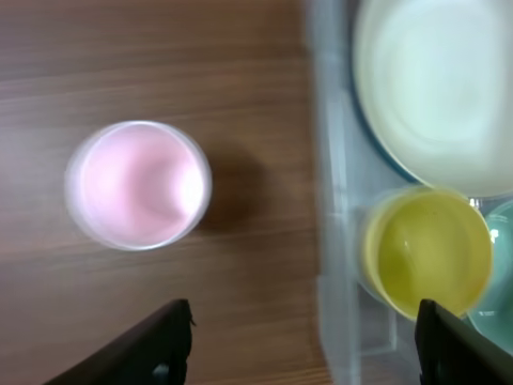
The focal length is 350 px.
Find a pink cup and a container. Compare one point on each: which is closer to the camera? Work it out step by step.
Pink cup: at (138, 184), depth ≈ 24.5 cm
Container: at (327, 214), depth ≈ 31.2 cm
Comparison: 24.5 < 31.2
Closer to the camera: pink cup
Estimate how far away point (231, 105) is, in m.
0.300
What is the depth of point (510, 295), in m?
0.313
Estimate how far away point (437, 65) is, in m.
0.303
